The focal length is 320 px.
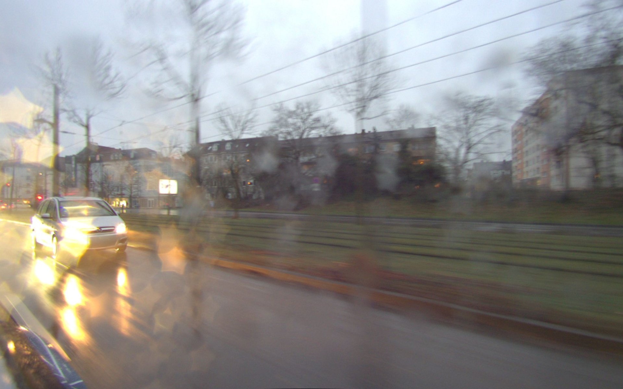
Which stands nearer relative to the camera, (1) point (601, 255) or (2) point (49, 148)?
(1) point (601, 255)

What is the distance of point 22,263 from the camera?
310 inches

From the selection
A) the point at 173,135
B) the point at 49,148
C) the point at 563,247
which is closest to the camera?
the point at 563,247

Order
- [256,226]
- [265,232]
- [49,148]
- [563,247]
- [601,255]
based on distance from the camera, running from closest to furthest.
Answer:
[601,255]
[563,247]
[265,232]
[256,226]
[49,148]

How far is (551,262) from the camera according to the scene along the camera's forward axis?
6.53 m

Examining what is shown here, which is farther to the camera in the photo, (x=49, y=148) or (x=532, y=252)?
(x=49, y=148)

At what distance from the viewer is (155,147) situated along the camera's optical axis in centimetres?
3102

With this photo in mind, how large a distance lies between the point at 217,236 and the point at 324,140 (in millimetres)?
28916

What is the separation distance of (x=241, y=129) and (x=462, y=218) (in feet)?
54.2

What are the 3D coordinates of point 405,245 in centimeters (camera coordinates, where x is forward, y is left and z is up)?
(945, -287, -148)

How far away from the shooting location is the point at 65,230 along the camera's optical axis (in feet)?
29.1

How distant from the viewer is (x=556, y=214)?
19.7m

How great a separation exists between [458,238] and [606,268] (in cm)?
503

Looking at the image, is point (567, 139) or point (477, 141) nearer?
point (567, 139)

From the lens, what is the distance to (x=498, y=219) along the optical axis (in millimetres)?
20103

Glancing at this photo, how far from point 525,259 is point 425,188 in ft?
73.0

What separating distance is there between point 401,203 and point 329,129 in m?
15.2

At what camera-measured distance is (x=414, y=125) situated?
1448 inches

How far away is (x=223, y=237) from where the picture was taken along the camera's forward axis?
40.4 feet

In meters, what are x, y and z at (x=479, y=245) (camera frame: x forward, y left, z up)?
(9.22, -4.91, -1.44)

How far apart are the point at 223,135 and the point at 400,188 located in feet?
53.6

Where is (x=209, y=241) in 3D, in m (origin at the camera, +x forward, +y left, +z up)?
(10.55, 3.17, -1.51)

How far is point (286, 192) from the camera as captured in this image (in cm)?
4192
